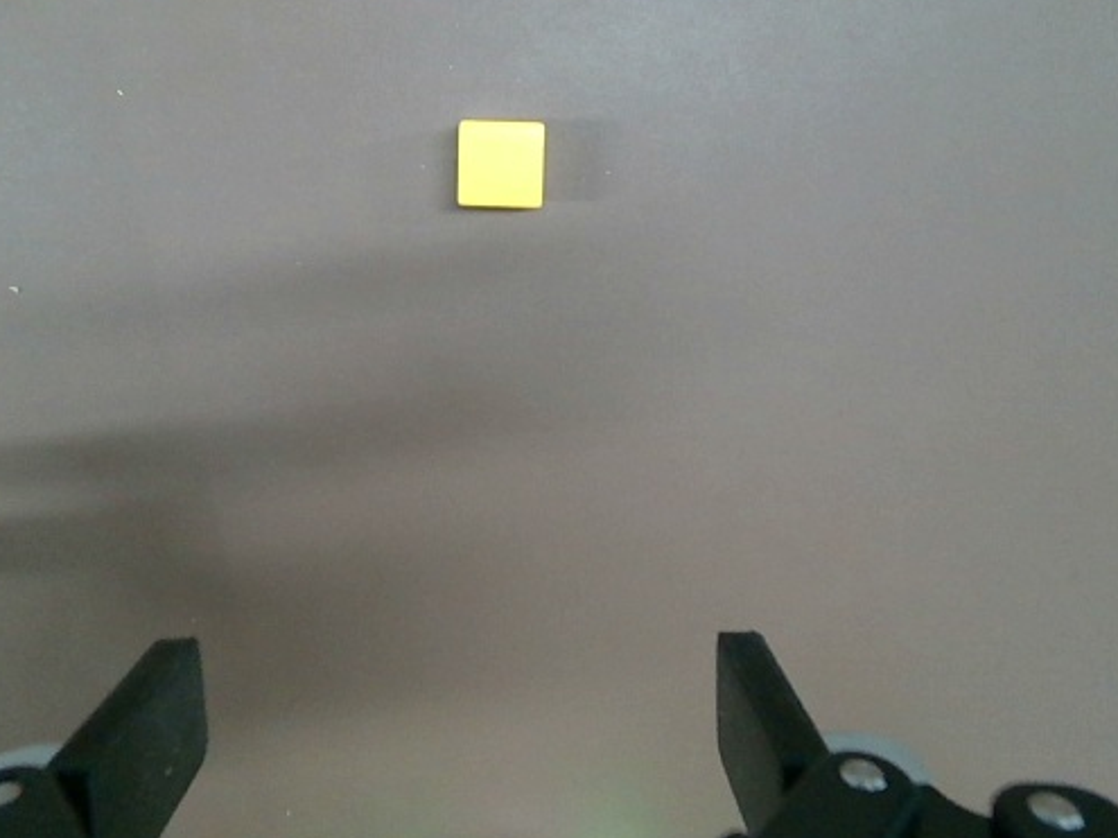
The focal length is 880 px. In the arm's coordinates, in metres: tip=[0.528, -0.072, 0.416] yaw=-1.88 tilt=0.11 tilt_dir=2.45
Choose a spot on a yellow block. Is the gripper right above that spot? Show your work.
Yellow block: at (502, 163)
Going straight down, the gripper lands at: (521, 282)
Offset right in the image ≈ -0.008 m
Offset up in the image ≈ 0.079 m
Image right, in the arm's axes = (cos(yaw), sin(yaw)) = (cos(-1.88), sin(-1.88)) = (-0.304, -0.953)
Image up, in the arm's axes = (-sin(yaw), cos(yaw)) = (0.953, -0.304)
Move = offset right × image right + offset up × image up = -0.008 × (-0.304, -0.953) + 0.079 × (0.953, -0.304) = (0.078, -0.016) m
Target = tip + move = (0.528, -0.072) + (0.078, -0.016) = (0.606, -0.088) m
Distance to move = √(0.078² + (-0.016)²) = 0.080 m
Lined up (within 0.02 m)? 0.080 ≥ 0.02, so no
